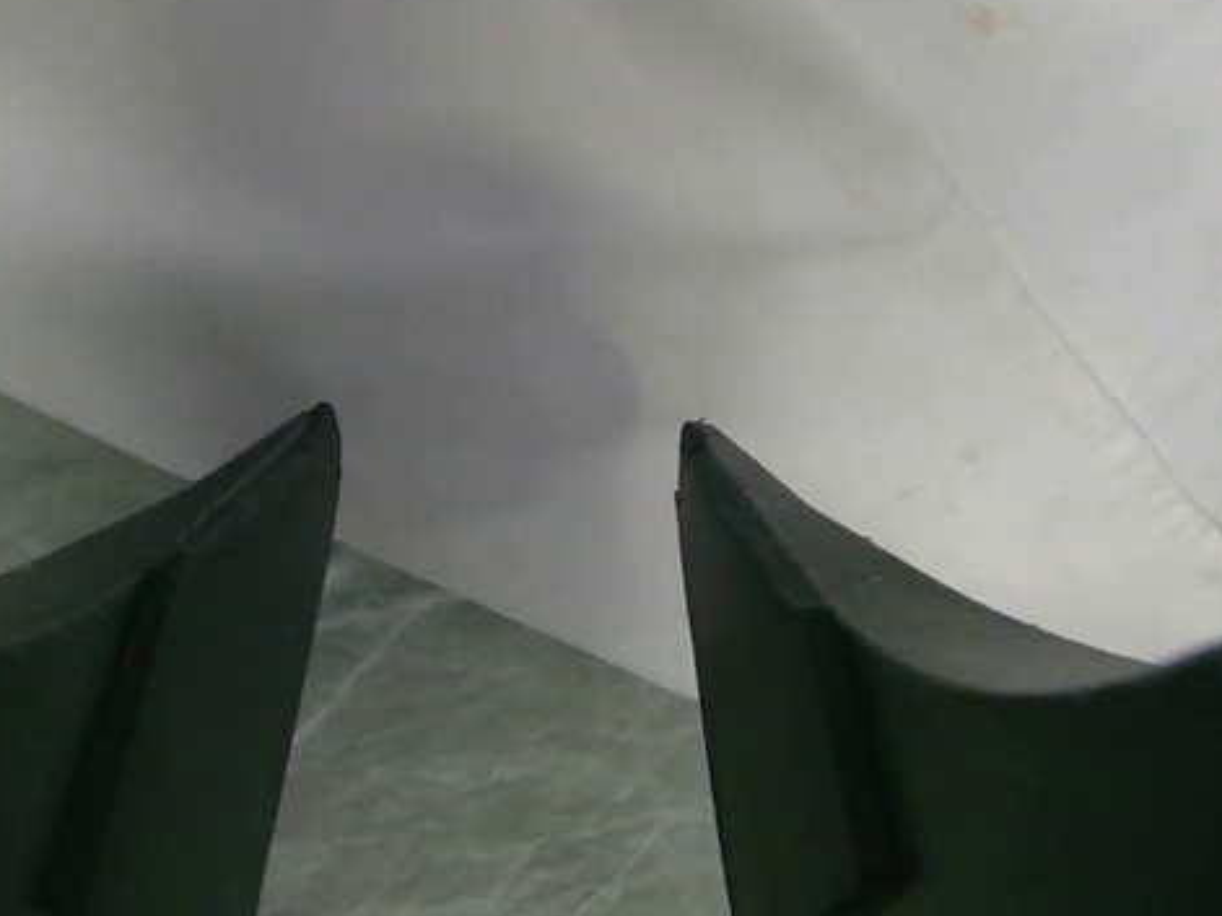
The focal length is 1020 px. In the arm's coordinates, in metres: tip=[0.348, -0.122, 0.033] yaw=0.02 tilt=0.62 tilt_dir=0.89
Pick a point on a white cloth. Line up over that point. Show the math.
White cloth: pixel (865, 79)
Going straight down, the gripper lands at: (456, 380)
Error right in the image ~ 0.073 m
Error up in the image ~ 0.045 m
Image right, in the arm's axes = (cos(yaw), sin(yaw)) = (cos(0.02), sin(0.02)) = (1.000, 0.020)
Image up, in the arm's axes = (-sin(yaw), cos(yaw)) = (-0.020, 1.000)
Move = error right * image right + error up * image up = 0.073 * (1.000, 0.020) + 0.045 * (-0.020, 1.000) = (0.072, 0.046) m
Target = tip + move = (0.348, -0.122) + (0.072, 0.046) = (0.420, -0.076) m
Length of the move = sqrt(0.072**2 + 0.046**2) = 0.085 m
Lined up before the move (within 0.02 m)? 0.085 >= 0.02, so no
